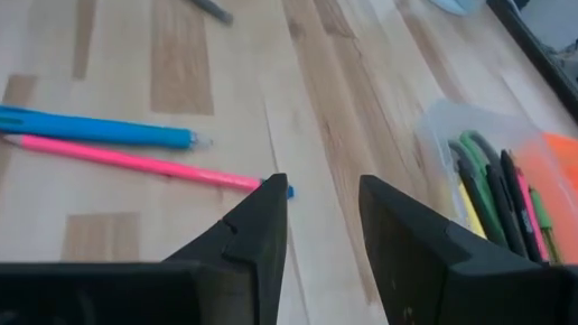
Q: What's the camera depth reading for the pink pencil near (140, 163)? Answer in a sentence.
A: Looking through the camera, the pink pencil near (140, 163) is about 23.0 centimetres away.
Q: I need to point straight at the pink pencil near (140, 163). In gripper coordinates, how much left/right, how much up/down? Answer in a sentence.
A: The sideways and vertical offset from the gripper's axis to the pink pencil near (140, 163) is 10.5 centimetres to the left and 4.7 centimetres down.
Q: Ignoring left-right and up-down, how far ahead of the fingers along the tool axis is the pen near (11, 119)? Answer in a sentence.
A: Measured along the approach axis, the fingertips are short of the pen near (11, 119) by 10.2 centimetres.
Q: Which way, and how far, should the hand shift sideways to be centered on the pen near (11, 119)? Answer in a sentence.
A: Seen from the wrist camera, the pen near (11, 119) is offset from the fingertips by 17.3 centimetres to the left.
